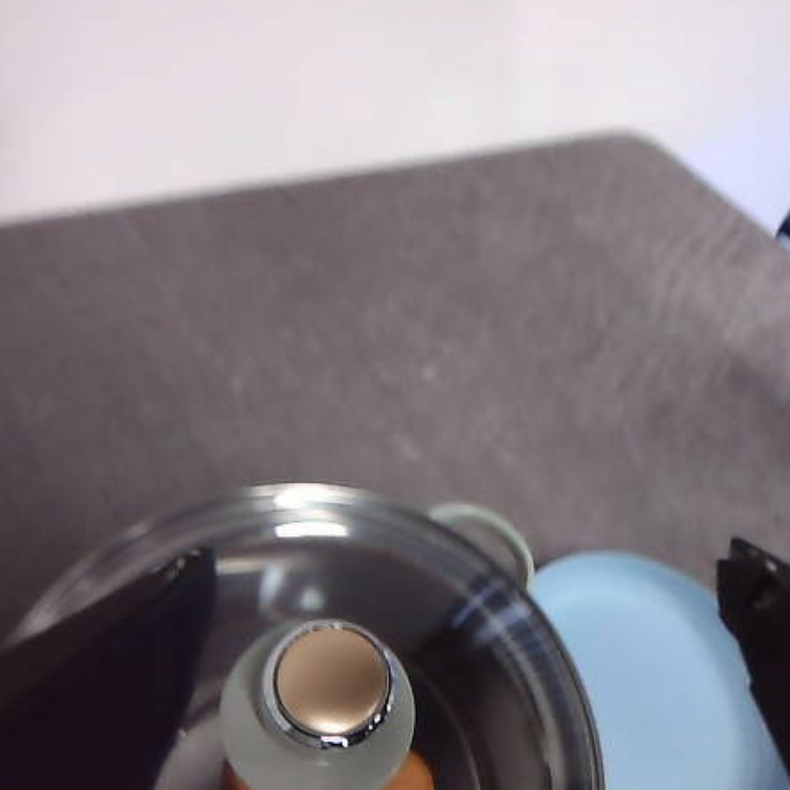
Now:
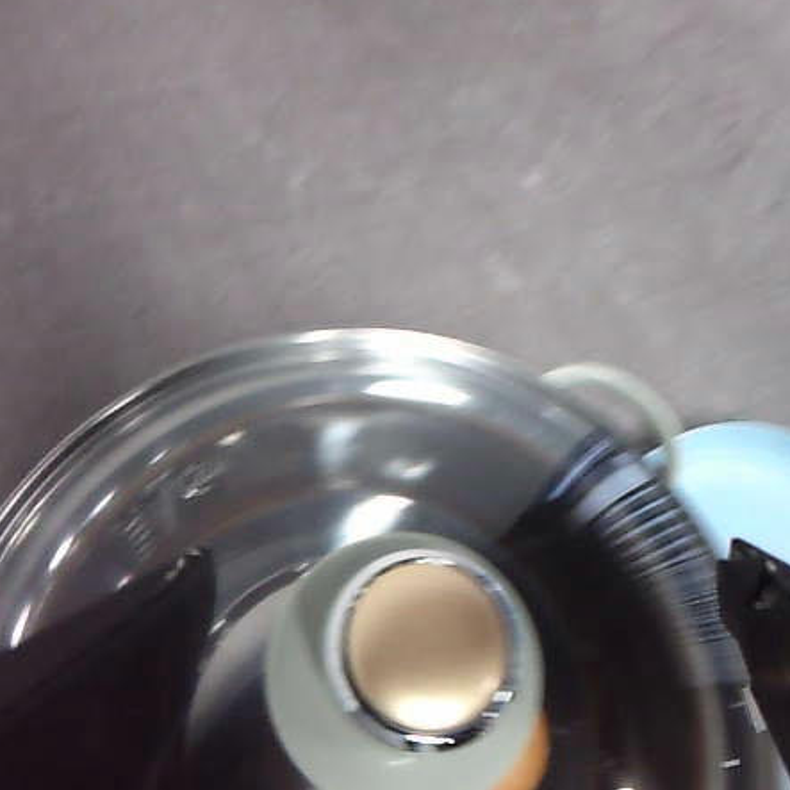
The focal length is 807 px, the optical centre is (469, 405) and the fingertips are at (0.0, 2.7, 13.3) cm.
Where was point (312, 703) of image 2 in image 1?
[255, 735]
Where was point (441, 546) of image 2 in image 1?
[343, 621]
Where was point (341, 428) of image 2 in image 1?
[272, 565]
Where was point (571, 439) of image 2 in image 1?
[450, 557]
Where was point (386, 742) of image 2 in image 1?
[309, 747]
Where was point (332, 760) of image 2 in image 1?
[273, 774]
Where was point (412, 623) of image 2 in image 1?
[323, 666]
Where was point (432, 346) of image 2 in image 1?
[344, 496]
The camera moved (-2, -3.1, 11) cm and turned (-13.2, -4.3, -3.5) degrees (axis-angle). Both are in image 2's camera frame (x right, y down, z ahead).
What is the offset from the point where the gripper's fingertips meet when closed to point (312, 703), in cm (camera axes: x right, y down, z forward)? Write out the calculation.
Same point in image 1: (255, 735)
Lens distortion: small
With the camera's turn undone = (255, 735) rotated by (13.2, 4.3, 3.5) degrees = (317, 519)
Disparity in y = 519 − 703 = -184 px
Pixels from centre = 519 − 405 = 114 px
Depth = (focal length × move down − pixels from centre × move ahead) / disparity = (807 × (-3.1) − 114 × 11) / (-184) = (-2501.7 − 1254) / (-184) = -3755.7 / (-184) = 20.4 cm
Right of the camera = (x − centre x) × depth / focal length = (312 − 469) × 20.4 / 807 = -4.0 cm
Down from the camera = (y − centre y) × depth / focal length = (703 − 405) × 20.4 / 807 = 7.5 cm
Offset = (right, down, depth) − fingertips = (-4.0, 7.5, 20.4) − (0.0, 2.7, 13.3) = (-4.0, 4.8, 7.1) cm
Between the fingers? no
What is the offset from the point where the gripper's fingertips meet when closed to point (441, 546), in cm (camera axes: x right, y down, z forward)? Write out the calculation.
Same point in image 1: (343, 621)
Lens distortion: small
With the camera's turn undone = (343, 621) rotated by (13.2, 4.3, 3.5) degrees = (401, 423)
Disparity in y = 423 − 546 = -123 px
Pixels from centre = 423 − 405 = 18 px
Depth = (focal length × move down − pixels from centre × move ahead) / disparity = (807 × (-3.1) − 18 × 11) / (-123) = (-2501.7 − 198) / (-123) = -2699.7 / (-123) = 21.9 cm
Right of the camera = (x − centre x) × depth / focal length = (441 − 469) × 21.9 / 807 = -0.8 cm
Down from the camera = (y − centre y) × depth / focal length = (546 − 405) × 21.9 / 807 = 3.8 cm
Offset = (right, down, depth) − fingertips = (-0.8, 3.8, 21.9) − (0.0, 2.7, 13.3) = (-0.8, 1.1, 8.6) cm
Between the fingers? no
